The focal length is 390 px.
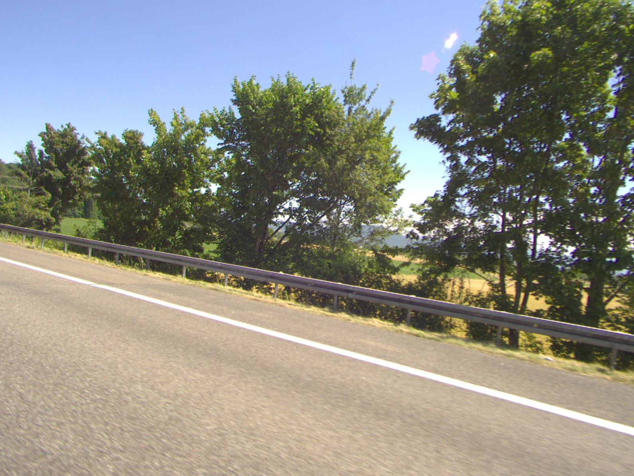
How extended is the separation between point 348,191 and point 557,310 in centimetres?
748

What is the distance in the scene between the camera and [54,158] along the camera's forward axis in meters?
29.0

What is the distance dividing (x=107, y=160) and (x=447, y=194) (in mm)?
17830

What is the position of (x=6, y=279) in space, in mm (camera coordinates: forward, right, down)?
(8917, -7136, 920)

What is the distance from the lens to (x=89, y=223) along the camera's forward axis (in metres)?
22.5

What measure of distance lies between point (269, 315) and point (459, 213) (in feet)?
28.2

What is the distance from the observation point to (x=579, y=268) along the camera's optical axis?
10.3 meters

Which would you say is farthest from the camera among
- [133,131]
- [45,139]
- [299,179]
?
[45,139]

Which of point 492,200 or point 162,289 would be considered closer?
point 162,289

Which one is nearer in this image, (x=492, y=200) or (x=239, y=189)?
(x=492, y=200)

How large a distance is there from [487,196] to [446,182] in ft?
4.81

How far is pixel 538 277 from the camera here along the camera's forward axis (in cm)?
1073

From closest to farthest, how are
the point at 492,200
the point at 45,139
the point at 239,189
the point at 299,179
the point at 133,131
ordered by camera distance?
the point at 492,200, the point at 239,189, the point at 299,179, the point at 133,131, the point at 45,139

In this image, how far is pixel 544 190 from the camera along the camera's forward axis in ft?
39.8

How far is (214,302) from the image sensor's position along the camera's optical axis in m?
9.65

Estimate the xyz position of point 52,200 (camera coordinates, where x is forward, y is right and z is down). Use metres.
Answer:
(29.15, -19.77, -2.66)

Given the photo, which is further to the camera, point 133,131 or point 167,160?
point 133,131

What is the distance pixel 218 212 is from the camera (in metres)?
20.9

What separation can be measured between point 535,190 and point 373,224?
5375 mm

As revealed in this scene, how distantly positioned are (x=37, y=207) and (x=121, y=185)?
1279 centimetres

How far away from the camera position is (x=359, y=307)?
13.1 meters

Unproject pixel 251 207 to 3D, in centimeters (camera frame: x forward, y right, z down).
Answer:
(1607, -271, -121)

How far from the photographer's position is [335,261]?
1412 centimetres
